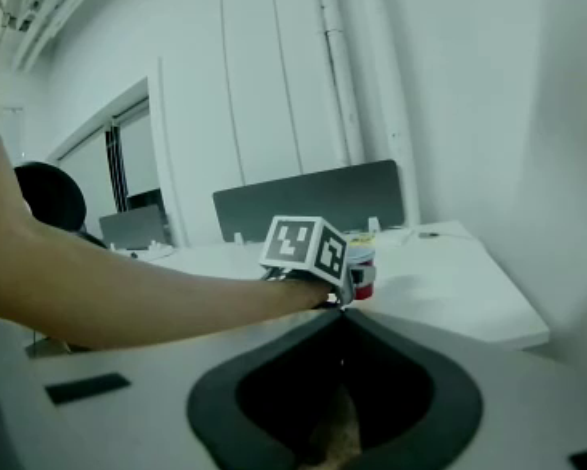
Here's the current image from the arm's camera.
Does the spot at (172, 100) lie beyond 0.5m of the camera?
Yes.

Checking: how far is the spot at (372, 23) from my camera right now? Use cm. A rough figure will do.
64cm.

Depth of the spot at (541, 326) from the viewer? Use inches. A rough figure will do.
9in.

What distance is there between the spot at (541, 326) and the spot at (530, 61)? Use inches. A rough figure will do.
19in.

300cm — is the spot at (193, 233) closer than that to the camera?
Yes.

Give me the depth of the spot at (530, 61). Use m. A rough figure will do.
0.24m.

